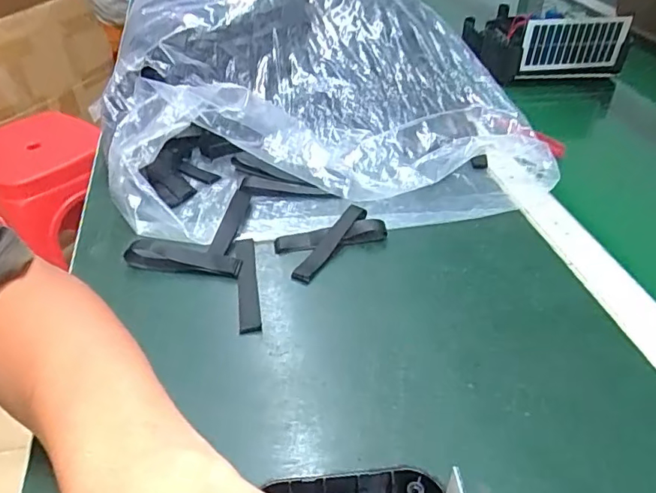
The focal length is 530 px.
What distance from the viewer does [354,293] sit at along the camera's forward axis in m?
0.417

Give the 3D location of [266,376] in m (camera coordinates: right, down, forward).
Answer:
(-0.042, 0.087, 0.358)

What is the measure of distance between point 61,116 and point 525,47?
111.0 cm

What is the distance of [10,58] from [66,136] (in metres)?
0.241

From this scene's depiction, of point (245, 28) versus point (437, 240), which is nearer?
point (437, 240)

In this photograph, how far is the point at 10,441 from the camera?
44.50 inches

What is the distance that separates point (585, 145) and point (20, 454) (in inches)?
48.51

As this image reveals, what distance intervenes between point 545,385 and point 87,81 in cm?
153.9

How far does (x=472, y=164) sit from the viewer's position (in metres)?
0.552

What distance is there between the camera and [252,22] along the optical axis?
64.6 cm

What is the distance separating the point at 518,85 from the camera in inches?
29.23

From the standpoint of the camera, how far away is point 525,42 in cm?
69.8

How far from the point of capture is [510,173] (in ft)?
1.787

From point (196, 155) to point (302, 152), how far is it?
138mm

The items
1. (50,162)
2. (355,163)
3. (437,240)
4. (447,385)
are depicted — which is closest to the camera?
(447,385)

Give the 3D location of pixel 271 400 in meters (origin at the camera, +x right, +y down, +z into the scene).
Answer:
(-0.036, 0.099, 0.342)

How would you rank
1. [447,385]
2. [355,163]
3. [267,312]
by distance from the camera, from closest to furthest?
[447,385]
[267,312]
[355,163]

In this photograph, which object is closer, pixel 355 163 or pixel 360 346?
pixel 360 346

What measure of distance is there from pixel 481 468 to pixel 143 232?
340 millimetres

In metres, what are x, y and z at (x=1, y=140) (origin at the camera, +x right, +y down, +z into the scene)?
(-0.762, -0.246, 1.243)

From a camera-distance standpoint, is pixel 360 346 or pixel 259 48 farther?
pixel 259 48

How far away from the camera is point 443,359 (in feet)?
1.202

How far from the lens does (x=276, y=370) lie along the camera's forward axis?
362 mm
